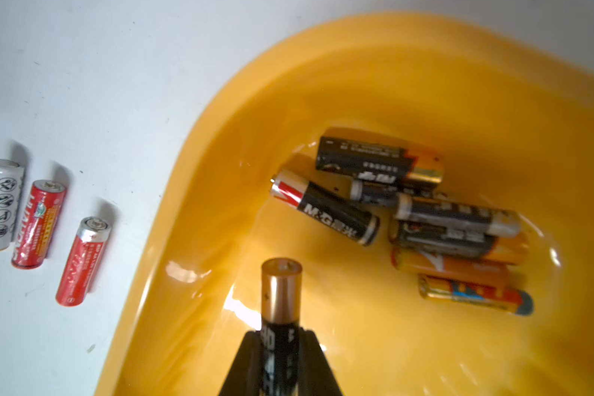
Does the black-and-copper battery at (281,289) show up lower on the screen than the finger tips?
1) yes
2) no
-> 2)
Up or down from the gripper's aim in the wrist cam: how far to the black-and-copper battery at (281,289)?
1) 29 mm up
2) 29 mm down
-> 1)
